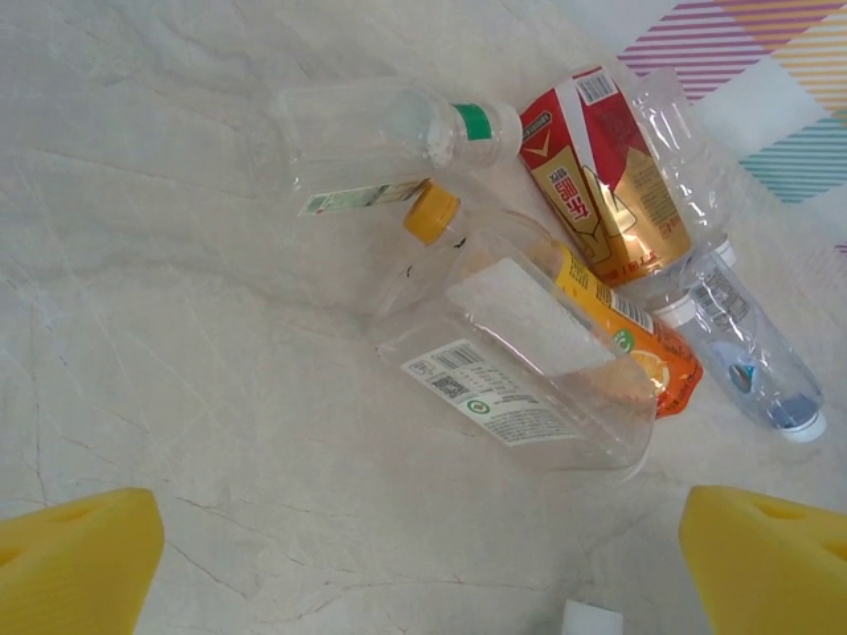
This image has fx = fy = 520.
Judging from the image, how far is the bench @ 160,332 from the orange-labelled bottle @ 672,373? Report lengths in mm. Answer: 283 mm
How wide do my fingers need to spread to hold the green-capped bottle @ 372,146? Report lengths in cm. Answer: 6.4 cm
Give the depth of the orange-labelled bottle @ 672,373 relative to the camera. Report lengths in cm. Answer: 30.9 cm
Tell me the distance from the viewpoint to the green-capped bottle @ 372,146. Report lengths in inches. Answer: 10.0 in
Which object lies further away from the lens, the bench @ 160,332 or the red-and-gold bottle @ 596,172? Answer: the red-and-gold bottle
